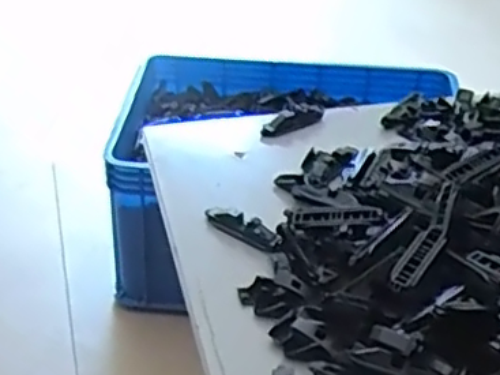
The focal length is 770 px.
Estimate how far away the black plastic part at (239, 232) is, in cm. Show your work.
Endpoints: (205, 211), (280, 248)
Real size ≈ 7.4 cm
Size in pixels = √((280 - 205)² + (248 - 211)²) = 84 px
Distance = focal length · real size / size in pixels = 770 · 7.4 / 84 = 67.8 cm
